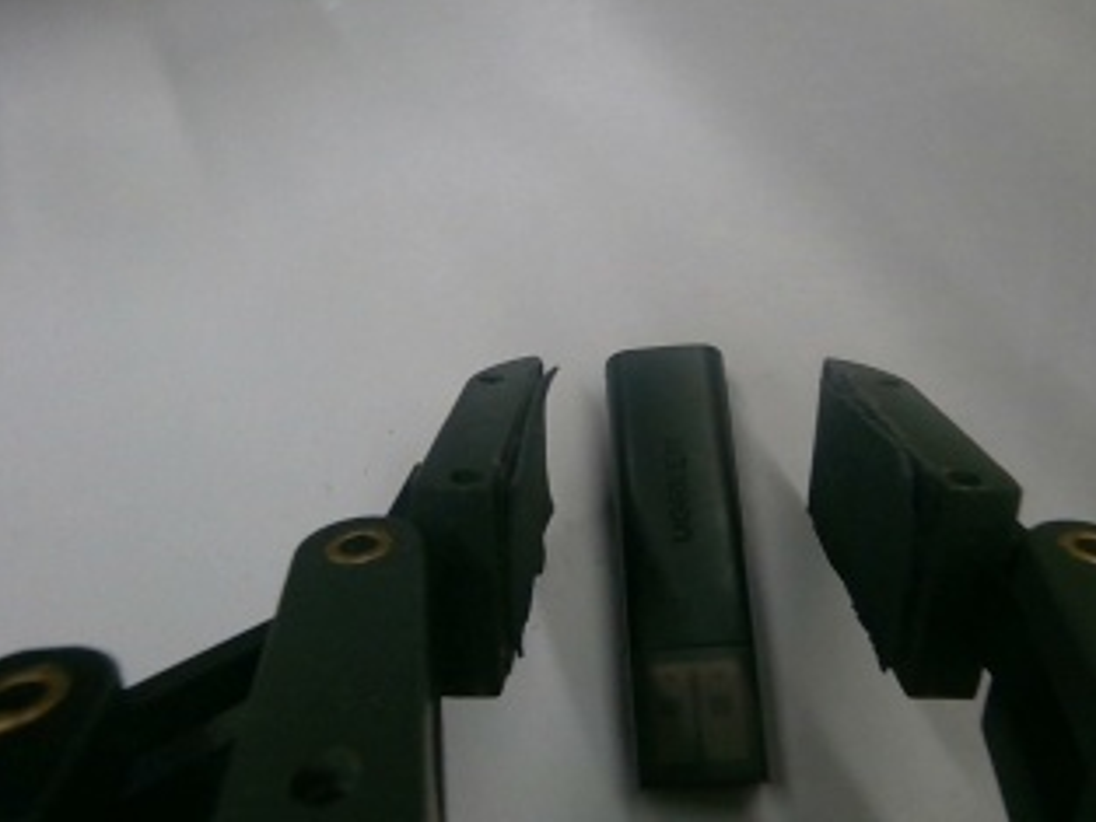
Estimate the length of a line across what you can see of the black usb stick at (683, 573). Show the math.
Real size ≈ 1.7 cm
Endpoints: (618, 581), (744, 567)
Apparent size = sqrt((744 - 618)^2 + (581 - 567)^2) = 127 px
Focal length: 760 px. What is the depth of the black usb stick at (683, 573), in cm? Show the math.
Distance from the camera = focal length * real size / apparent size = 760 * 1.7 / 127 = 10.2 cm
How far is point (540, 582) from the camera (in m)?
0.111
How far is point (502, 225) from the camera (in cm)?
14.8
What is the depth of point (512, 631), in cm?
7.7
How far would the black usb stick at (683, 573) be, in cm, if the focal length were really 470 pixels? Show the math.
Distance from the camera = focal length * real size / apparent size = 470 * 1.7 / 127 = 6.3 cm
